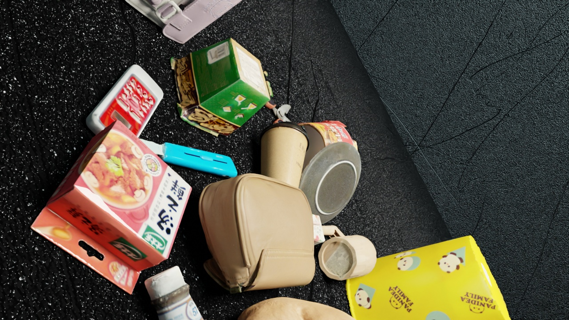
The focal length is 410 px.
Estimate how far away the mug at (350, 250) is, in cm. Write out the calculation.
Edges: (318, 252), (376, 253)
Actual size parallel to the image plane ≈ 11.5 cm
Size in pixels = √((376 − 318)² + (253 − 252)²) = 58 px
Depth = focal length × actual size ÷ size in pixels = 410 × 11.5 ÷ 58 = 81.3 cm
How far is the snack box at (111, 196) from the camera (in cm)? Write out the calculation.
Edges: (158, 155), (83, 263)
Actual size parallel to the image plane ≈ 12.8 cm
Size in pixels = √((158 − 83)² + (263 − 155)²) = 131 px
Depth = focal length × actual size ÷ size in pixels = 410 × 12.8 ÷ 131 = 40.1 cm
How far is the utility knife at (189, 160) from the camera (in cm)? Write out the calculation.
Edges: (147, 146), (236, 167)
Actual size parallel to the image plane ≈ 12.2 cm
Size in pixels = √((236 − 147)² + (167 − 146)²) = 91 px
Depth = focal length × actual size ÷ size in pixels = 410 × 12.2 ÷ 91 = 55.0 cm
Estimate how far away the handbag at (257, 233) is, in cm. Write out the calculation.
Edges: (257, 173), (257, 289)
Actual size parallel to the image plane ≈ 15.5 cm
Size in pixels = 289 − 173 = 116 px
Depth = focal length × actual size ÷ size in pixels = 410 × 15.5 ÷ 116 = 54.8 cm
